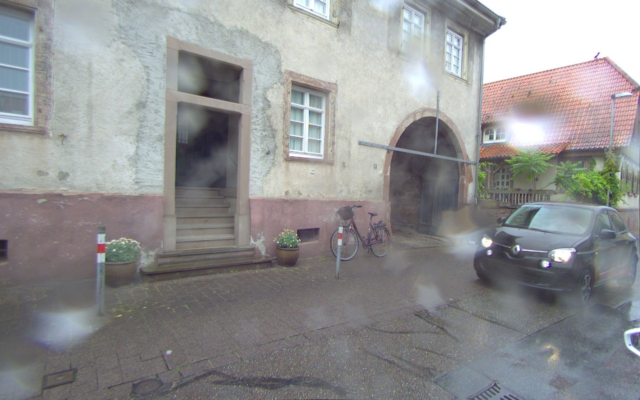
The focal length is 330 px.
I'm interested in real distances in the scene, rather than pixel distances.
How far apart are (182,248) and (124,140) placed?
189 cm

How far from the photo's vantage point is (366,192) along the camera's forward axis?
8.12 m

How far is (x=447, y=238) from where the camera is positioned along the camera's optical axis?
11.0 metres

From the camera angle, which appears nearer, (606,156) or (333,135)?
(333,135)

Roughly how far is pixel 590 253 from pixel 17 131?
8.32 m

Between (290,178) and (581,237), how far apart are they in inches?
200

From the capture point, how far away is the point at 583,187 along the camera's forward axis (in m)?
14.5

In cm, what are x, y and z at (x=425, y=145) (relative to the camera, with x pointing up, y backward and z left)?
(200, -1194, -374)

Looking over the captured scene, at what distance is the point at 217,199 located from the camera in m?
7.26

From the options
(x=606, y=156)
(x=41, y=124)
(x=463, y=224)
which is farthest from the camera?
(x=606, y=156)

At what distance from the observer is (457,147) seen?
34.9 ft

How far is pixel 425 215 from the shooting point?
11874 mm

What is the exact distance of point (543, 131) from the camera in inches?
743

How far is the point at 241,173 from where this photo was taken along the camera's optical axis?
6.15 m

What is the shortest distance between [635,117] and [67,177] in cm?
2743

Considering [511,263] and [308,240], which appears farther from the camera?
[308,240]

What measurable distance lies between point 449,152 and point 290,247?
7.60 m

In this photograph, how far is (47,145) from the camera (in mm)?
4426

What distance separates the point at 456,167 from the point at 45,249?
10.6m

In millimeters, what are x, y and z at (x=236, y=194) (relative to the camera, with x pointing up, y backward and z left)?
(147, -6192, 1629)

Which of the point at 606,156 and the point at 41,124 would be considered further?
the point at 606,156

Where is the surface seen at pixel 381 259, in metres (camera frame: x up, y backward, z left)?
(-1.27, -7.62, -1.37)

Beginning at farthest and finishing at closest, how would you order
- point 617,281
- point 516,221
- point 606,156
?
1. point 606,156
2. point 617,281
3. point 516,221
